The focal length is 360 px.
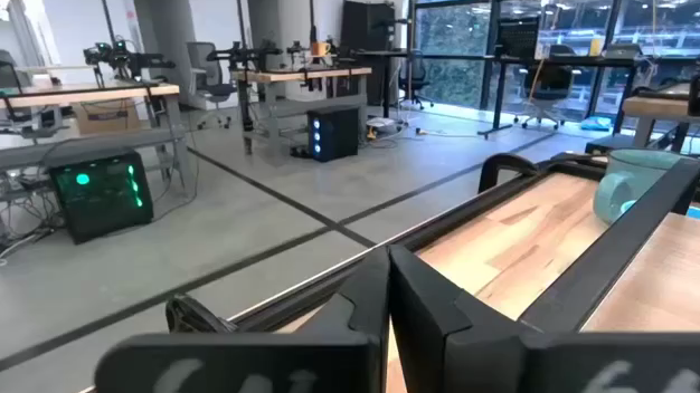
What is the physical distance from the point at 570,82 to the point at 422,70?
219.0 cm

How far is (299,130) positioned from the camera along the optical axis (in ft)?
12.333

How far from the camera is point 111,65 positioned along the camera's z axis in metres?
2.544

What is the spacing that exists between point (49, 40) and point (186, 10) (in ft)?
4.899

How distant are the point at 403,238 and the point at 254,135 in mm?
3449

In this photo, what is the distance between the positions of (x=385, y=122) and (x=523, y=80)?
191.7 centimetres

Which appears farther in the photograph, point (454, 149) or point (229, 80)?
point (229, 80)

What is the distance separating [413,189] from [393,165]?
60.3cm

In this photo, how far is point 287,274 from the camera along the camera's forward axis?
1.870m

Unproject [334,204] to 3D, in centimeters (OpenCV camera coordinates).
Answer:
(-11.0, 6.2, 266.6)

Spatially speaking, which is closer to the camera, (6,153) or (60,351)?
(60,351)

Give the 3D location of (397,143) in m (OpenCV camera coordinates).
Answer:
(0.547, -0.610, 4.172)

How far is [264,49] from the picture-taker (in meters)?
3.461

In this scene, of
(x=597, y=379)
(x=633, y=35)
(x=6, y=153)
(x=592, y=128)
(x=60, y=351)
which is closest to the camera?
(x=597, y=379)

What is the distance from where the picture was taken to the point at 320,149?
3.542 metres

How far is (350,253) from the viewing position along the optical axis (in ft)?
6.679

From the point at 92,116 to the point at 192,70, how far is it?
1963 mm

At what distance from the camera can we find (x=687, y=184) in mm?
184

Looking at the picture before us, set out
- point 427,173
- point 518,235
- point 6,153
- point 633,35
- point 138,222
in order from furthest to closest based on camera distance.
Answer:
point 633,35
point 427,173
point 138,222
point 6,153
point 518,235

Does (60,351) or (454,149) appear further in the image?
(454,149)

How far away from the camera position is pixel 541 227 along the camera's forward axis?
51.4 centimetres

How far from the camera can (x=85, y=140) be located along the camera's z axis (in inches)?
92.41

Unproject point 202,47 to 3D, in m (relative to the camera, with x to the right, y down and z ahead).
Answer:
(-1.822, -1.850, 4.488)
